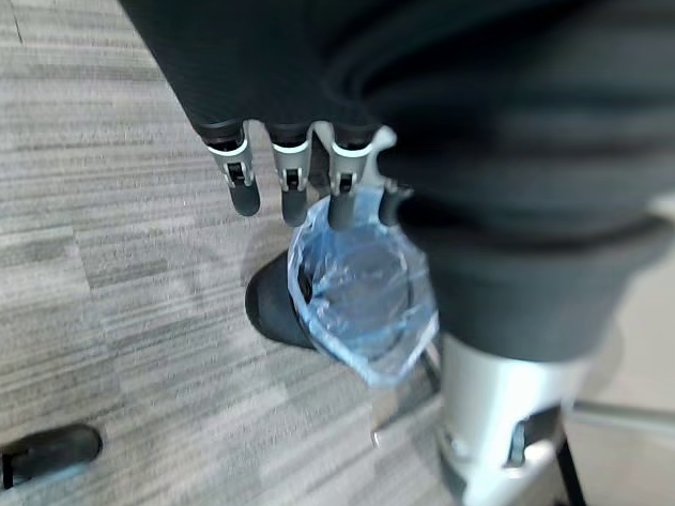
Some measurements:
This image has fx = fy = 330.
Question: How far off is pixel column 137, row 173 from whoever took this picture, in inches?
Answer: About 22.4 inches.

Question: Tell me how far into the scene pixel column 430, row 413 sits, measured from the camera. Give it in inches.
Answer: About 31.6 inches.

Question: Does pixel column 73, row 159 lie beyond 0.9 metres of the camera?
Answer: No.

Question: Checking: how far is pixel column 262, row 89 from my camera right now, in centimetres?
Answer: About 8.2 centimetres.

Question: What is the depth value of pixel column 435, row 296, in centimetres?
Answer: About 6.8 centimetres.

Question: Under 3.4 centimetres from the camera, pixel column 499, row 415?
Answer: No.

